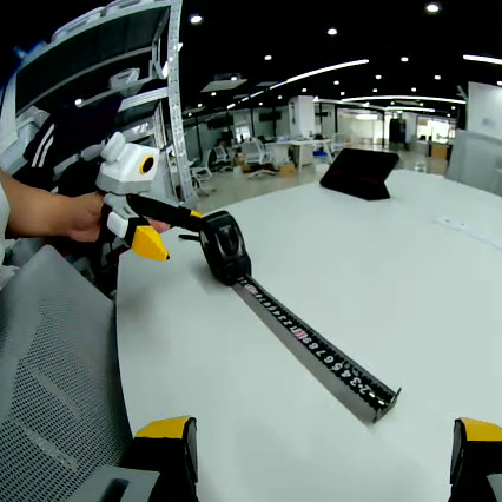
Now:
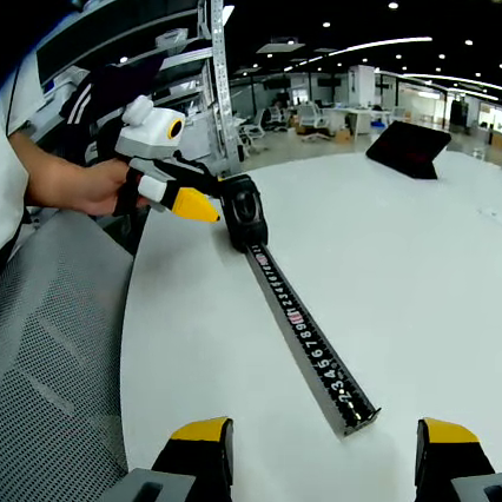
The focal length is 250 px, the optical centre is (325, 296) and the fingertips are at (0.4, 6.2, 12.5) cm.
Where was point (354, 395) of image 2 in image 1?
[372, 386]
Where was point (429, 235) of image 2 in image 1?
[396, 247]
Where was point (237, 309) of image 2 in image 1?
[237, 335]
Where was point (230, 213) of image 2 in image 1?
[214, 248]
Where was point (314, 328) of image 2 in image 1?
[319, 339]
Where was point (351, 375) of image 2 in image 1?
[365, 370]
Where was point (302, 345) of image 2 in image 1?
[314, 355]
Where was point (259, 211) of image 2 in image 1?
[242, 244]
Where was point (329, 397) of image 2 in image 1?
[352, 393]
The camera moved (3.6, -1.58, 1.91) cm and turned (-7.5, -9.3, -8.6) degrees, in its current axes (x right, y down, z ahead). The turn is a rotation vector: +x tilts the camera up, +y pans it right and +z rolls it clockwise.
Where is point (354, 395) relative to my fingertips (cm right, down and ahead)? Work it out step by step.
Match in image 1: (372, 386)
Lens distortion: small
Without the rotation = (372, 386) rotated by (7.5, 9.3, 8.6) degrees = (401, 362)
Parallax in x = 401 - 354 = 47 px
Pixels from centre = 401 - 325 = 76 px
Depth = (focal length · move right - pixels from centre · move ahead) / parallax = (250 · 3.6 - 76 · 1.91) / 47 = (900 - 145.16) / 47 = 754.84 / 47 = 16.1 cm
Right of the camera ≈ 1.9 cm
Down from the camera ≈ 6.8 cm
Offset = (right, down, depth) - fingertips = (1.9, 6.8, 16.1) - (0.4, 6.2, 12.5) = (1.5, 0.6, 3.6) cm
Between the fingers? no
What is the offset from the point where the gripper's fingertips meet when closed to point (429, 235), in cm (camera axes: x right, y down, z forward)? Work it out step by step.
Match in image 1: (396, 247)
Lens distortion: too large to triangulate
Depth ≈ 30.9 cm
Right of the camera ≈ 14.0 cm
Down from the camera ≈ -8.3 cm
Offset = (right, down, depth) - fingertips = (14.0, -8.3, 30.9) - (0.4, 6.2, 12.5) = (13.6, -14.5, 18.4) cm
Between the fingers? no
